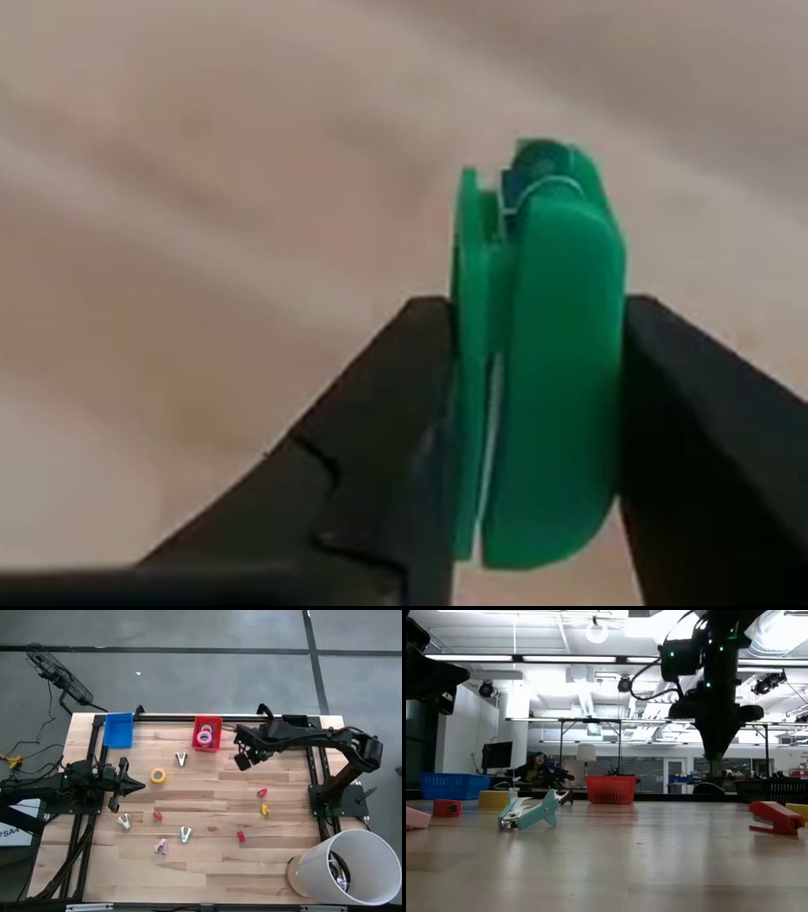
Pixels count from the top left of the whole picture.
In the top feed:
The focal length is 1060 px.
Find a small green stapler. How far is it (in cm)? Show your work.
Position in the image: (542, 353)
Edges: (539, 141), (539, 565)
Span in the image = 565 - 141 = 424 px
True span ≈ 3.9 cm
Distance from the camera = focal length × true span / span in the image = 1060 × 3.9 / 424 = 9.8 cm
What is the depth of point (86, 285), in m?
0.186
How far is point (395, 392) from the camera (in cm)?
8.3
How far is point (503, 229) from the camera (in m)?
0.095
